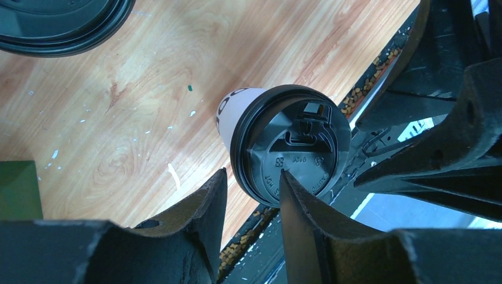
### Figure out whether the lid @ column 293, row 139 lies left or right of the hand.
right

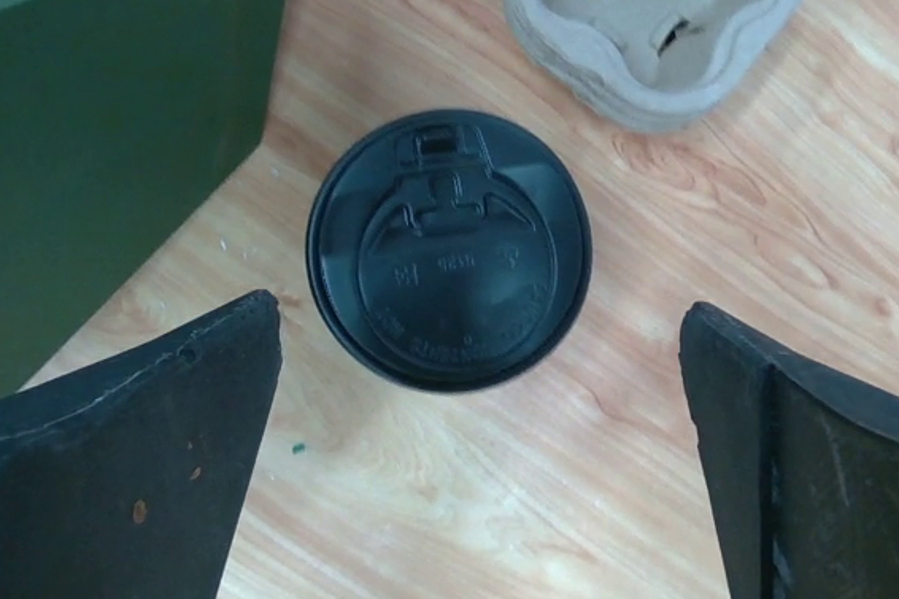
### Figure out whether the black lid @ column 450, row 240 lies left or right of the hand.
left

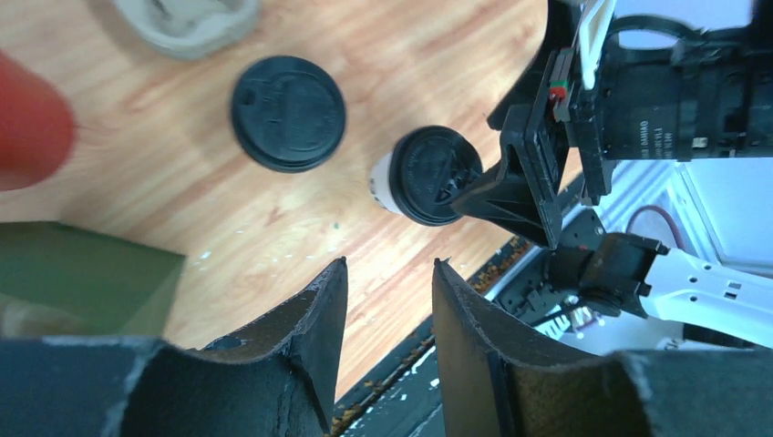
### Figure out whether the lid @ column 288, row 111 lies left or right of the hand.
left

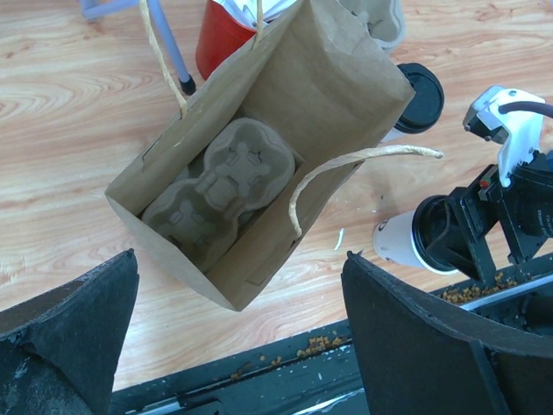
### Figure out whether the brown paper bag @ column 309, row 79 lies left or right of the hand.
right

